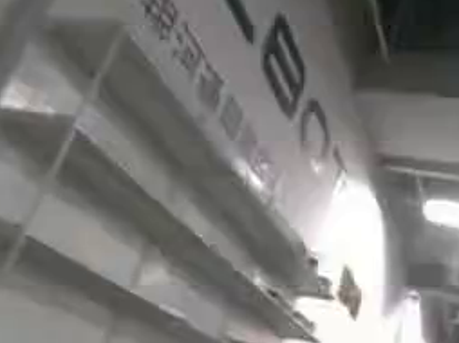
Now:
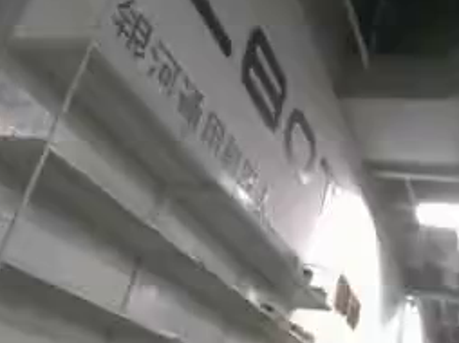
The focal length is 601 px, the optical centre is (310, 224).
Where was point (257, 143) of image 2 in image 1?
[273, 130]
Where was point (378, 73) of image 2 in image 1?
[397, 67]
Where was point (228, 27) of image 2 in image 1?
[252, 14]
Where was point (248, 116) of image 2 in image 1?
[266, 103]
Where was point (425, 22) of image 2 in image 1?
[447, 20]
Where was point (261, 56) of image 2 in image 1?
[282, 44]
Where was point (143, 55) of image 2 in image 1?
[168, 37]
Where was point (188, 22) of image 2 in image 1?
[214, 7]
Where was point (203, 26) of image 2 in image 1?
[228, 12]
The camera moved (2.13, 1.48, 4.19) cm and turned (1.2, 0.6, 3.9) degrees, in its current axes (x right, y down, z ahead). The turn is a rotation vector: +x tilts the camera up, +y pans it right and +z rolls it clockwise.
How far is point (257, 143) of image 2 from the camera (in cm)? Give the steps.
Match in image 1: (273, 130)
Lens distortion: small
Corrected for the turn = (273, 130) rotated by (-1.2, -0.6, -3.9) degrees = (261, 146)
Parallax in x = 261 − 257 = 4 px, too small to triangulate
Depth by eye ≈ 362.9 cm
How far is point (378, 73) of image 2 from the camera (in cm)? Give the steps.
Match in image 1: (397, 67)
Lens distortion: small
Corrected for the turn = (397, 67) rotated by (-1.2, -0.6, -3.9) degrees = (380, 75)
Parallax in x = 380 − 378 = 2 px, too small to triangulate
Depth by eye ≈ 514.6 cm
